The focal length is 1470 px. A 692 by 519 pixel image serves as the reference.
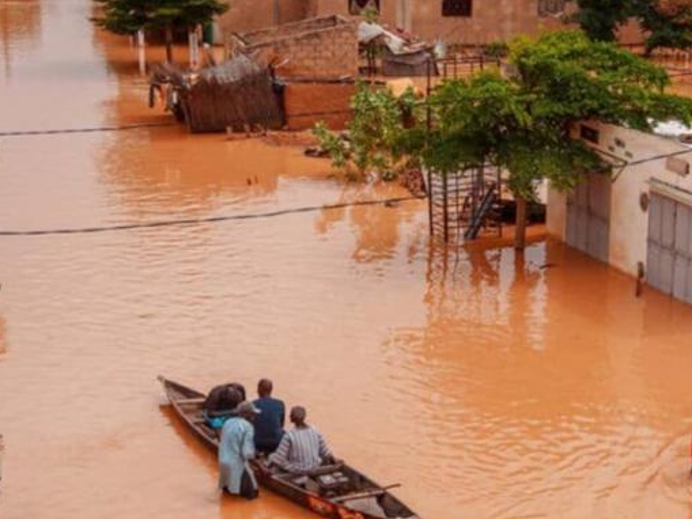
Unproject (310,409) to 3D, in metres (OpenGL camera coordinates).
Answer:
(-0.46, -1.94, -18.95)

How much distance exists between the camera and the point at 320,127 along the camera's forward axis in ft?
105

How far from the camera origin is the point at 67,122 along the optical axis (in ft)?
129

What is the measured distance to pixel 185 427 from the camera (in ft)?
59.9

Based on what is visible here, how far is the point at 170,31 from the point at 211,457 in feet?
101

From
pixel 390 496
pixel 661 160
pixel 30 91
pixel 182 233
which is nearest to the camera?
pixel 390 496

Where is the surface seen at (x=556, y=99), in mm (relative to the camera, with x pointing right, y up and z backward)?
(3549, 2691, -24807)

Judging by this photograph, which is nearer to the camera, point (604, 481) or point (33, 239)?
point (604, 481)

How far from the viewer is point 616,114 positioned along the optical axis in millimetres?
24630

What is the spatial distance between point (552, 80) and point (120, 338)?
28.2ft

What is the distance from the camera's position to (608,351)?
21369 millimetres

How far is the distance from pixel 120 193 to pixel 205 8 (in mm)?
15720

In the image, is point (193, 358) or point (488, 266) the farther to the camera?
point (488, 266)

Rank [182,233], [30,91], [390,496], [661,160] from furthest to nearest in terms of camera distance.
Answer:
[30,91]
[182,233]
[661,160]
[390,496]

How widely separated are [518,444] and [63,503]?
5479 mm

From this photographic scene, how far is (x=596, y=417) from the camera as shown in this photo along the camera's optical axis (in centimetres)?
1877

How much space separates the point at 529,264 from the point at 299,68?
60.1 feet

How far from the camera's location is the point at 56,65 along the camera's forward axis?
5018 centimetres

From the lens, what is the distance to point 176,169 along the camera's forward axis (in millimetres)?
33806

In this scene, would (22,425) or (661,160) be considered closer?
(22,425)

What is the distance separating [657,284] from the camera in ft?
78.4

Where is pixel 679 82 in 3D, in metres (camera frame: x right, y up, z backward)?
(9.85, 5.25, -43.58)

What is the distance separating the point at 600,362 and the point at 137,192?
44.6ft
